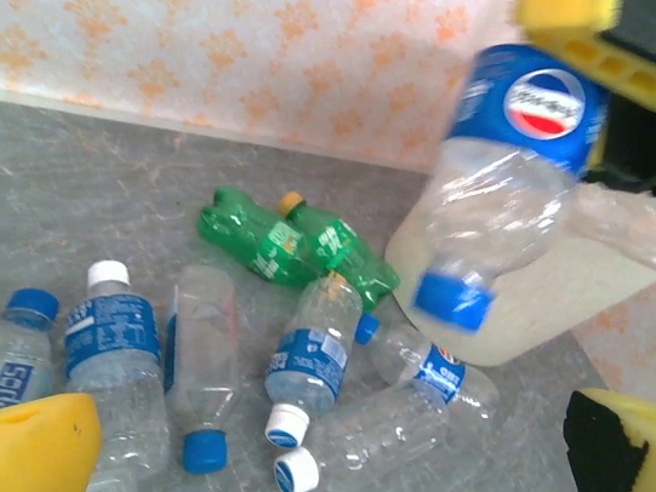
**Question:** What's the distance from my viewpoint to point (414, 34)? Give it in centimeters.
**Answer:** 64 centimeters

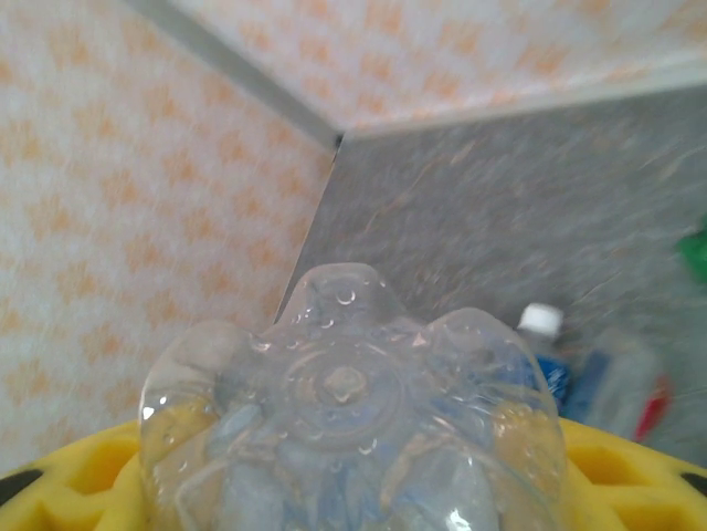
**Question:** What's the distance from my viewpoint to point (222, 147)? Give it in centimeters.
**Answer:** 71 centimeters

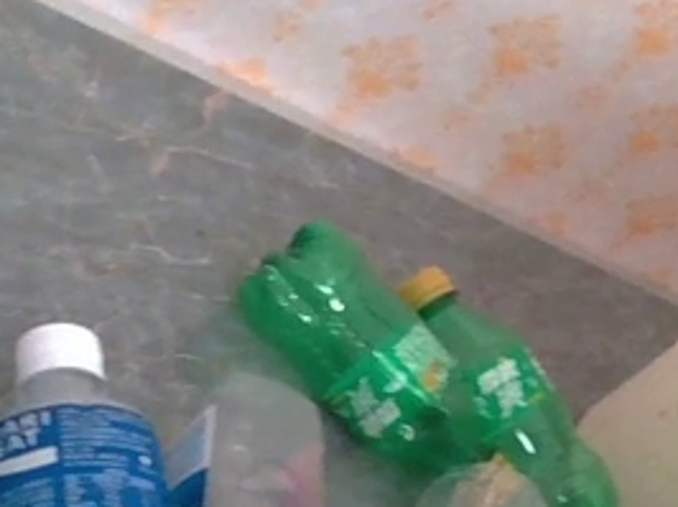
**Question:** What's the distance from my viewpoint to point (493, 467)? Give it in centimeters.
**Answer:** 45 centimeters

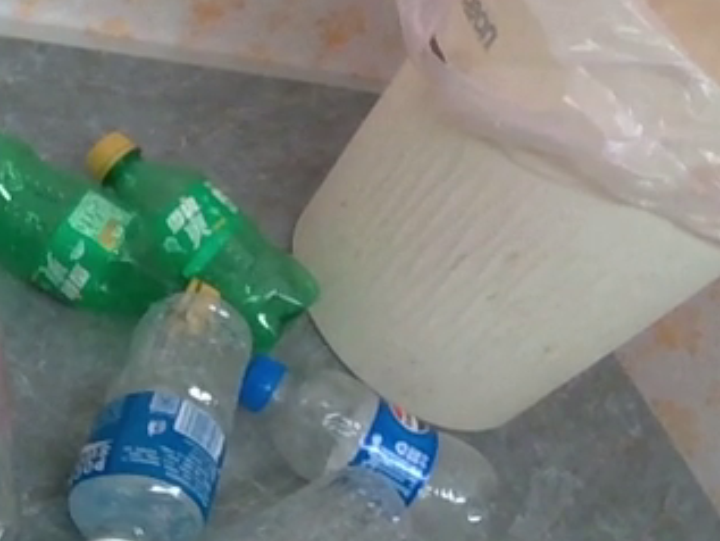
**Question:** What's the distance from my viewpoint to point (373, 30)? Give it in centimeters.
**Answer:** 85 centimeters

